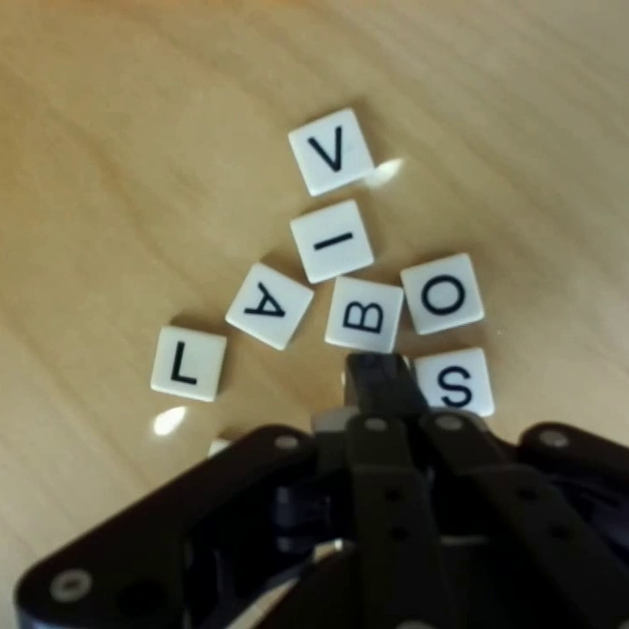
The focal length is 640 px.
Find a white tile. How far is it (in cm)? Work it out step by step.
Location: (327, 142)
Opposite edges: (318, 119), (344, 184)
Apparent size = √((344 - 318)² + (184 - 119)²) = 70 px
Real size ≈ 1.9 cm
Depth = focal length × real size / apparent size = 640 × 1.9 / 70 = 17.4 cm
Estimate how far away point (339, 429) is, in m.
0.140
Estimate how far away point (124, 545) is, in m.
0.093
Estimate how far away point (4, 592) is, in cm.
19.0
